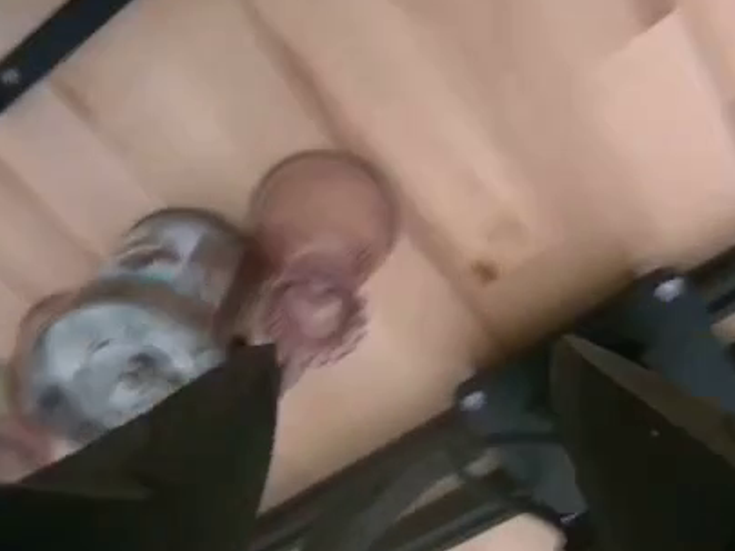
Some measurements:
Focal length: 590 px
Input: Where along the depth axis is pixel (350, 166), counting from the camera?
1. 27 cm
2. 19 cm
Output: 1
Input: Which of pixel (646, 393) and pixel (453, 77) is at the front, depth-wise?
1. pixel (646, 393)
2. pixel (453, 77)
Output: 1
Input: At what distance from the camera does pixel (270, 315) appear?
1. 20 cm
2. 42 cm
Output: 1
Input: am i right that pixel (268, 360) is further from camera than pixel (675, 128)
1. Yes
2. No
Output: 2
